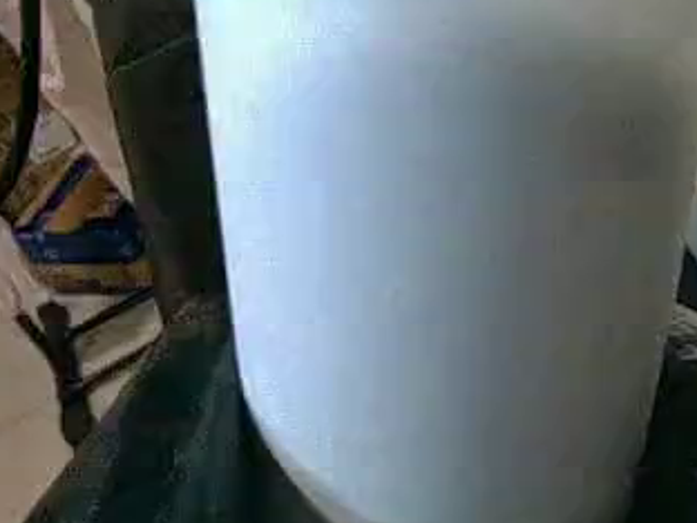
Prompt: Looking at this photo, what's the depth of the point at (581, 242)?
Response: 68 mm

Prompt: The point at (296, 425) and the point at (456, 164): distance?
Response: 30 mm

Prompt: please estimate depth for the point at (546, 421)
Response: 74 mm

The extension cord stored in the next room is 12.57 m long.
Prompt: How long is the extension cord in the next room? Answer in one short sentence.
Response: The extension cord is 12.57 m long.

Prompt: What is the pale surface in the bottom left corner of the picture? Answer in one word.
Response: Floor

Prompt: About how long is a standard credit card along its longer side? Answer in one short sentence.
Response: A standard credit card is about 8.6 cm long.

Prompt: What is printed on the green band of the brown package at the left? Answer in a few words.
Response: The band is blue, not green.

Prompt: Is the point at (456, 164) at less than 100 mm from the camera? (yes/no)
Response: yes

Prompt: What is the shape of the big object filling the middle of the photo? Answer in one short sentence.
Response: It has tall, nearly straight sides and a rounded lower left corner.

